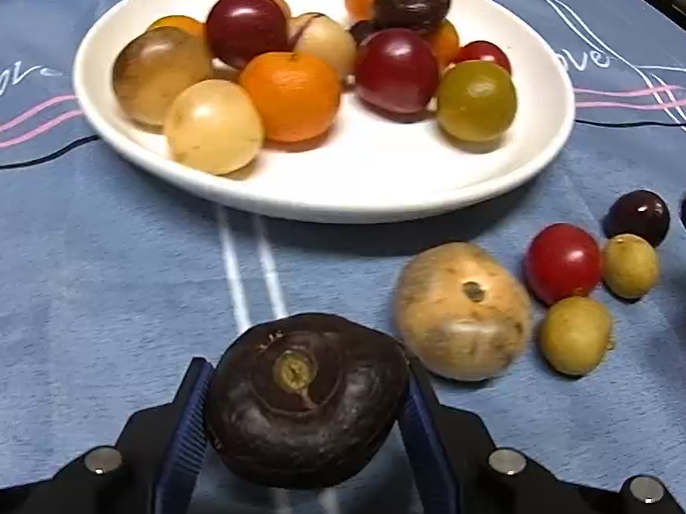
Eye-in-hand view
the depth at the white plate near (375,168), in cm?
20.4 cm.
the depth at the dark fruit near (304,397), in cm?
10.1 cm.
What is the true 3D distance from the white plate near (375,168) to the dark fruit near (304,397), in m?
0.125 m.
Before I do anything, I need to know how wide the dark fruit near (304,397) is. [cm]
4.1 cm.
